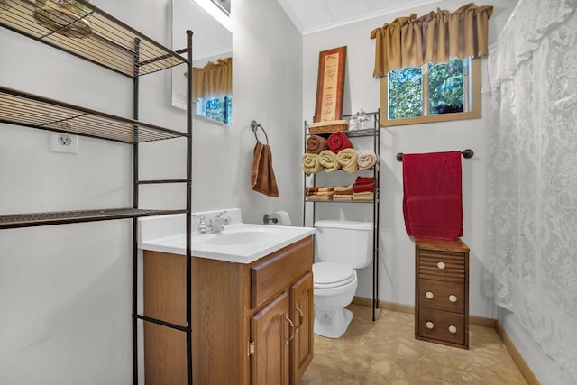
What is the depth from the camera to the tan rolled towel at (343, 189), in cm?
227.0
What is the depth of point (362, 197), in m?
2.191
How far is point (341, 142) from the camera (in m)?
2.281
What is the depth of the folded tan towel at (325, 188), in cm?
233.2
